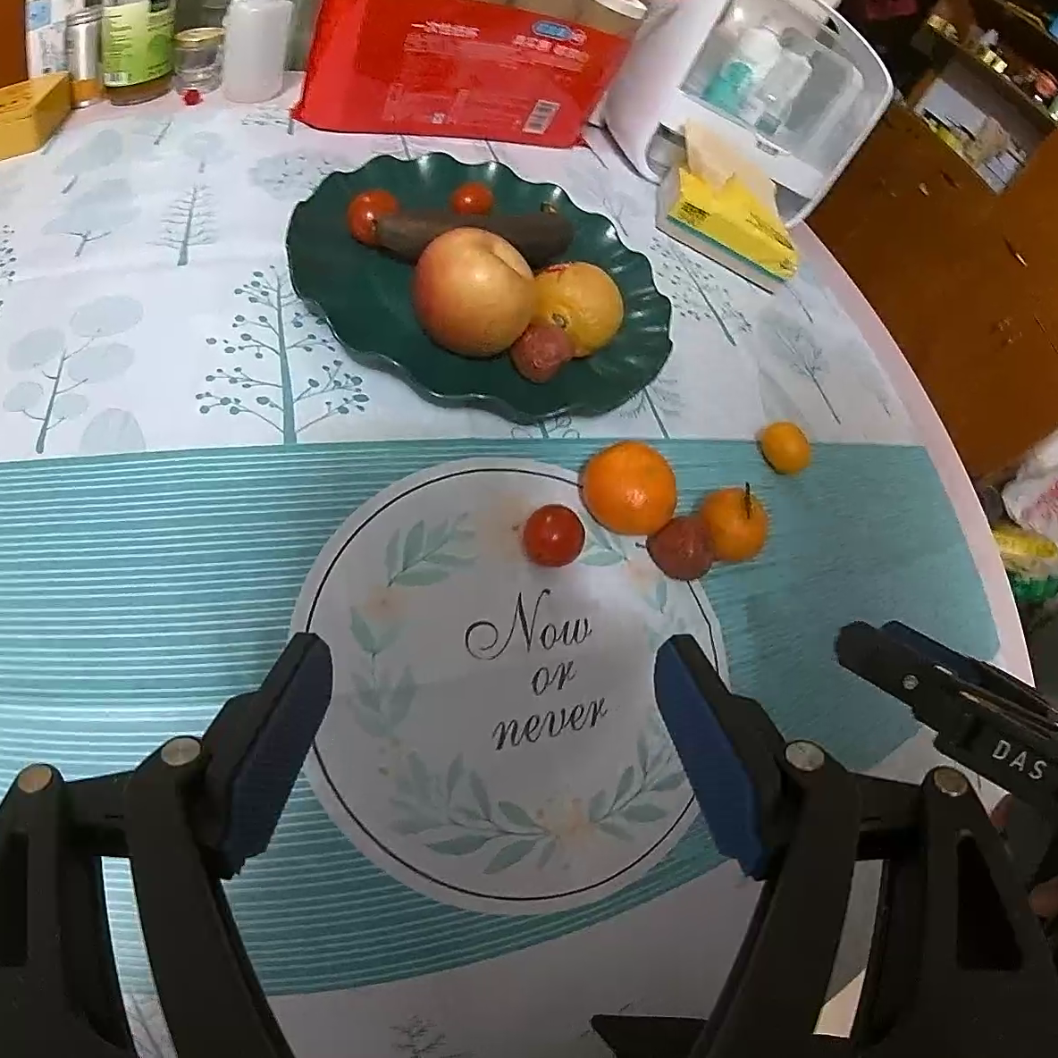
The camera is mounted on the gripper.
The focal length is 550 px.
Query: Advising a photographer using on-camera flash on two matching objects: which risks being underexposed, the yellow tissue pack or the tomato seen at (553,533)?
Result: the yellow tissue pack
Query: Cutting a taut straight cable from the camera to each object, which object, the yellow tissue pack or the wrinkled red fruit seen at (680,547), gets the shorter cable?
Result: the wrinkled red fruit
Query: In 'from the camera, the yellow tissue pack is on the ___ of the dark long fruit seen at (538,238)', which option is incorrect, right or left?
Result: left
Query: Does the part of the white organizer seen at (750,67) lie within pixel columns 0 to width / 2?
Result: no
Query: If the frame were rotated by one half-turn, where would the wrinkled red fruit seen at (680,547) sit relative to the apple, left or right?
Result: left
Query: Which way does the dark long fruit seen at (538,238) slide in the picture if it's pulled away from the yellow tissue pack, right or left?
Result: left
